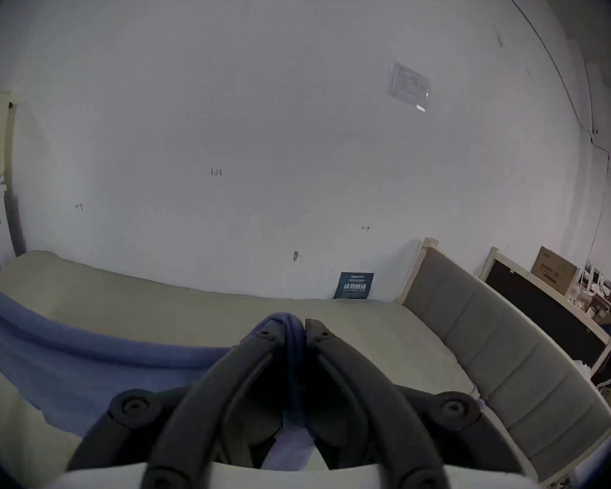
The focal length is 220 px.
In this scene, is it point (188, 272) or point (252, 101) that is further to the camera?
point (188, 272)

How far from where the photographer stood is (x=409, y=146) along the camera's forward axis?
2.499 ft

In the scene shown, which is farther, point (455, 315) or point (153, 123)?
point (455, 315)

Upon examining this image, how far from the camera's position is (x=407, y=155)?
0.78 meters

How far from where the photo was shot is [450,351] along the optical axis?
643 millimetres

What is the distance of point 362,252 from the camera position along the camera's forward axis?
3.033 ft

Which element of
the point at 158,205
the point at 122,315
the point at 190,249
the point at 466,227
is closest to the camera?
the point at 122,315

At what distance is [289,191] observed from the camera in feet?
2.46

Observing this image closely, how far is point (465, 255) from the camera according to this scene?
1.12m

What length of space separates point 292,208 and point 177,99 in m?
0.57

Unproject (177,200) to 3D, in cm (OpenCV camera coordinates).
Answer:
(-45.6, -14.8, 67.3)

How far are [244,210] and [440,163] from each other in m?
0.88

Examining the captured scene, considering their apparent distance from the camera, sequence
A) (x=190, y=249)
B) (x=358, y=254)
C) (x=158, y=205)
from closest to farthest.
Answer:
1. (x=158, y=205)
2. (x=190, y=249)
3. (x=358, y=254)

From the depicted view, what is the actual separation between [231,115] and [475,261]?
1607 mm

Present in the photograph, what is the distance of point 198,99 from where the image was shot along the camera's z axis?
1.794 feet

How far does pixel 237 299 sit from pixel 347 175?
0.63m

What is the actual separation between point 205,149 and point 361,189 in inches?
23.20

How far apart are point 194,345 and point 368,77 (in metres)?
1.07

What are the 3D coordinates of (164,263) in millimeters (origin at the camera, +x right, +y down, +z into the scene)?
(-564, 87, 753)

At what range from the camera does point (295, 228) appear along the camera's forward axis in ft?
2.67

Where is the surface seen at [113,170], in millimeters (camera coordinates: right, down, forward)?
(-714, -259, 561)

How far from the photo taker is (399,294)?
1039 millimetres

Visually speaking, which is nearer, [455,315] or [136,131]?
[136,131]
